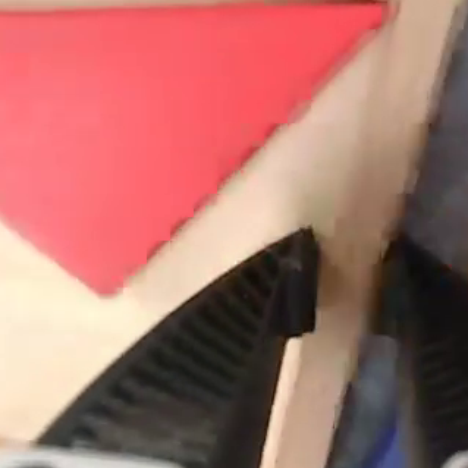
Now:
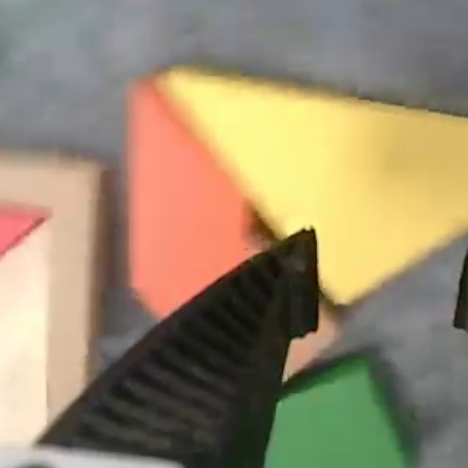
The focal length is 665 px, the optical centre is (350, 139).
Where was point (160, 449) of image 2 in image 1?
on the gripper
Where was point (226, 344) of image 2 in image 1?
on the gripper
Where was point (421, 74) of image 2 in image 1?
out of view
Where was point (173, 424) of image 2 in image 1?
on the gripper
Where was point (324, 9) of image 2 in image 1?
out of view
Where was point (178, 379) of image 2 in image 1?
on the gripper
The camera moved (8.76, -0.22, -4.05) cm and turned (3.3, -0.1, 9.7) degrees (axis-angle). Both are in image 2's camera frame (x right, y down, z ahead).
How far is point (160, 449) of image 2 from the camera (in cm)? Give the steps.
Same point in image 1: it moves with the camera, so can't triangulate
Depth by eye ≈ 7.8 cm
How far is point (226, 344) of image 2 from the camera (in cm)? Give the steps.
Same point in image 1: it moves with the camera, so can't triangulate
Depth by eye ≈ 9.6 cm
